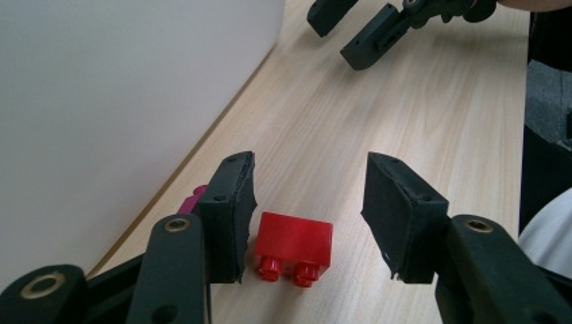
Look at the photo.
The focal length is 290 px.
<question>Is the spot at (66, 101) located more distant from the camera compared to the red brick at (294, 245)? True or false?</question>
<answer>false</answer>
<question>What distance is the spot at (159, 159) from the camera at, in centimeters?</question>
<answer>14.0 centimeters from the camera.</answer>
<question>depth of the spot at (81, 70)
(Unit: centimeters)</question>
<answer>Roughly 8.3 centimeters from the viewpoint.</answer>
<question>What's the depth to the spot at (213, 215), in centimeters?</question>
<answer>I'd estimate 7.6 centimeters.</answer>
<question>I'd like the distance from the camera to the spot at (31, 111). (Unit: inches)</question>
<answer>I'd say 2.9 inches.</answer>
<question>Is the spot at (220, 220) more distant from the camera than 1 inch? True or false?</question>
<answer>true</answer>
